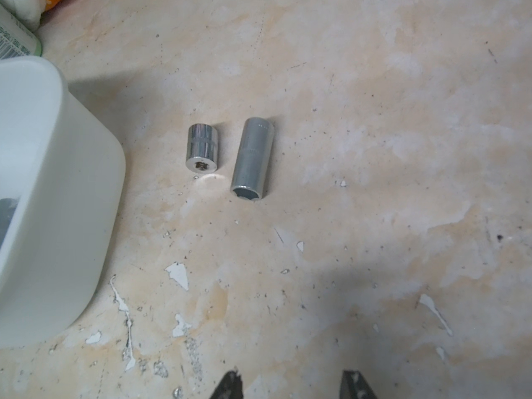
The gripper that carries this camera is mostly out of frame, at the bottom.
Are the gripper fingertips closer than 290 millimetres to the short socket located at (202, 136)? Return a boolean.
true
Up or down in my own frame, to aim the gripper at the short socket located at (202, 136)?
up
